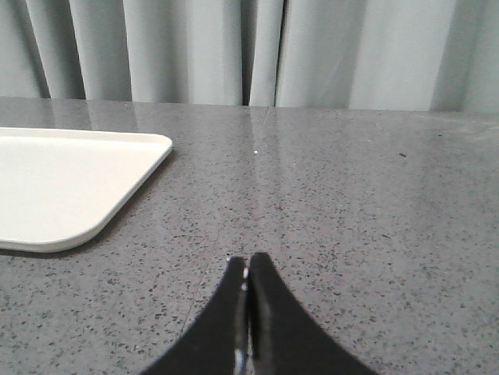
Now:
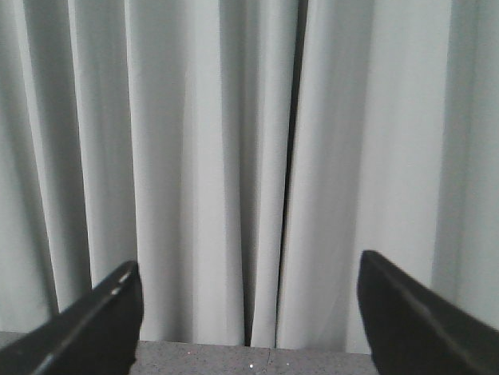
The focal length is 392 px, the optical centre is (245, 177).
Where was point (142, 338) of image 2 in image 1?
[135, 100]
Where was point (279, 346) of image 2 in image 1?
[278, 105]
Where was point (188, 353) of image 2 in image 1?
[184, 108]
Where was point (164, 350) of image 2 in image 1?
[159, 107]
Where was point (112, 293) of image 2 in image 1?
on the gripper
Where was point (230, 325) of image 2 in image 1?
[227, 82]
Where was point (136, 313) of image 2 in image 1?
on the gripper
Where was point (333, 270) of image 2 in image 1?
[342, 21]
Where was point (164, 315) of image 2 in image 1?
[158, 77]
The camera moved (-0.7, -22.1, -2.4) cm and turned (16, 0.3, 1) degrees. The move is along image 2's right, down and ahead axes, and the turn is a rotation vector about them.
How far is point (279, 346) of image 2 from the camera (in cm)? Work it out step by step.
Same point in image 1: (278, 105)
Lens distortion: small
Corrected for the turn = (278, 105) rotated by (-16, -0.3, -1) degrees = (275, 215)
Disparity in y = 215 - 346 = -131 px
Pixels from centre = 215 - 177 = 38 px
Depth = (focal length * move down - pixels from centre * move ahead) / disparity = (392 * (-22.1) - 38 * (-2.4)) / (-131) = (-8663.2 - (-91.2)) / (-131) = -8572 / (-131) = 65.4 cm
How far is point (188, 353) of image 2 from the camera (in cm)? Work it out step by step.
Same point in image 1: (184, 108)
Lens distortion: small
Corrected for the turn = (184, 108) rotated by (-16, -0.3, -1) degrees = (182, 219)
Disparity in y = 219 - 353 = -134 px
Pixels from centre = 219 - 177 = 42 px
Depth = (focal length * move down - pixels from centre * move ahead) / disparity = (392 * (-22.1) - 42 * (-2.4)) / (-134) = (-8663.2 - (-100.8)) / (-134) = -8562.4 / (-134) = 63.9 cm
